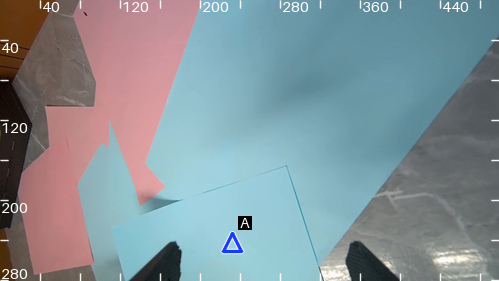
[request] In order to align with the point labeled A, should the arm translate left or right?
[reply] Left
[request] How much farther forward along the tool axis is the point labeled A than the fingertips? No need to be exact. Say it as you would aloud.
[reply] Sixty-nine millimetres
